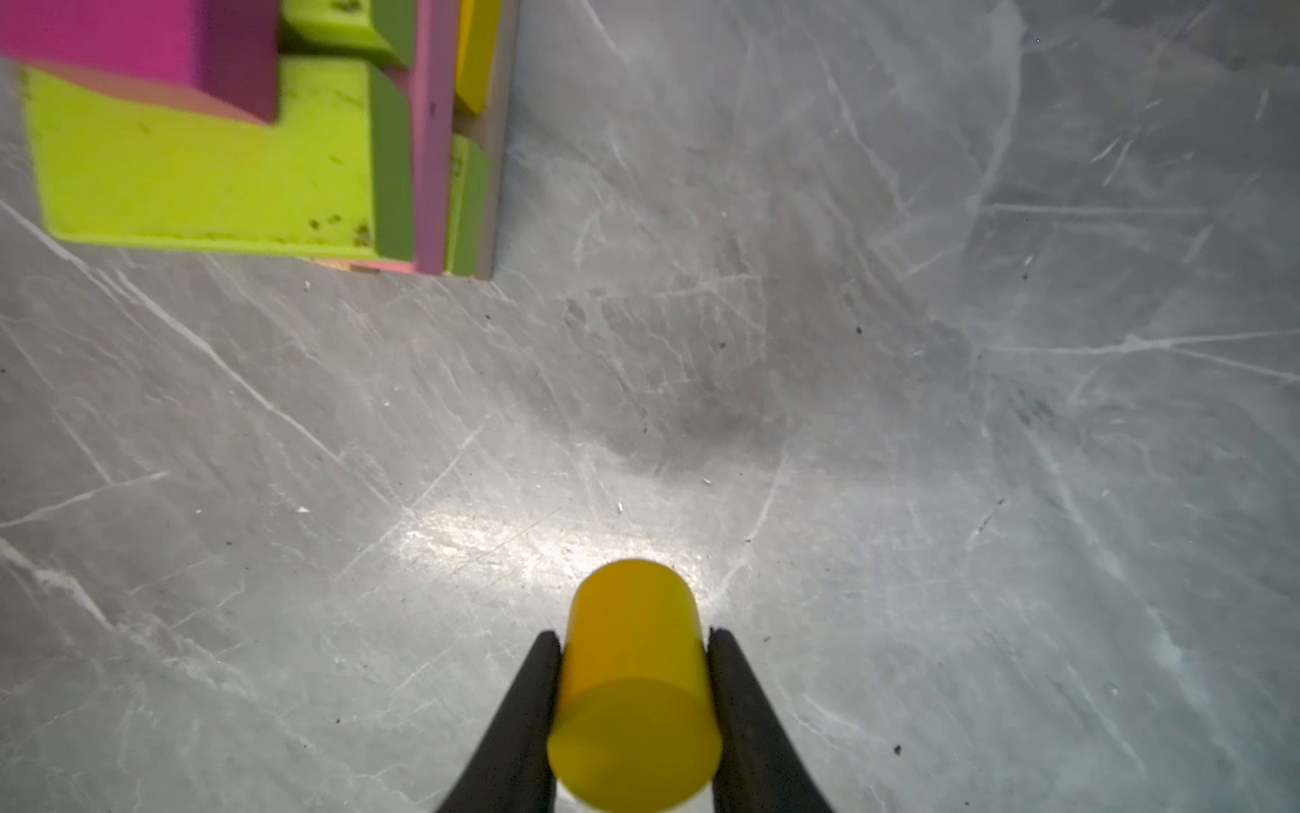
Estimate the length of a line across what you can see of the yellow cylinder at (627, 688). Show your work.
Actual span ≈ 2.6 cm
Edge pixels: (557, 701), (707, 674)
Span in pixels = √((707 − 557)² + (701 − 674)²) = 152 px
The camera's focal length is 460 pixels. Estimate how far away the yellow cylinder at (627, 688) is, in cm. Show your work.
Depth = focal length × actual span ÷ span in pixels = 460 × 2.6 ÷ 152 = 7.9 cm
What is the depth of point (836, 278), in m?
0.139
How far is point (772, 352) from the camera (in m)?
0.143
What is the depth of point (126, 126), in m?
0.078
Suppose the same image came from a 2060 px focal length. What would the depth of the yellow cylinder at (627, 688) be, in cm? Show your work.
Depth = focal length × actual span ÷ span in pixels = 2060 × 2.6 ÷ 152 = 35.2 cm
